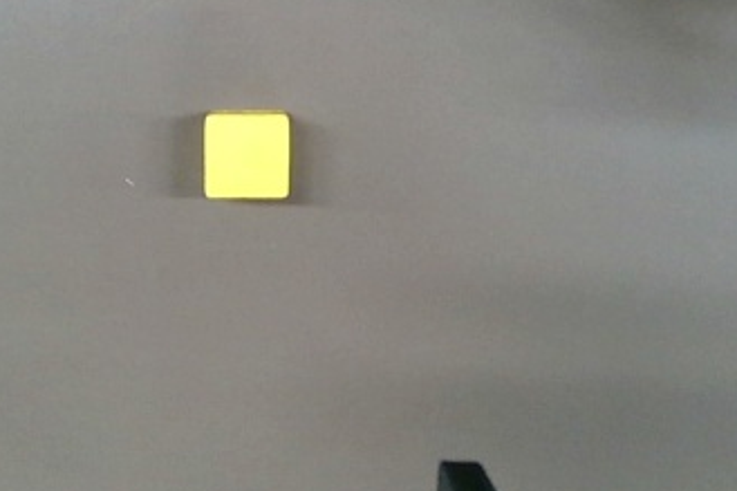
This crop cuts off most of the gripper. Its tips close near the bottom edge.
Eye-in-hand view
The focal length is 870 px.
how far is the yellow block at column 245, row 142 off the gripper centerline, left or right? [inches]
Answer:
Right by 0.5 in.
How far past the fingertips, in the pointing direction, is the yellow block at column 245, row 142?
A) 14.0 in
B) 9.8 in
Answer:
A
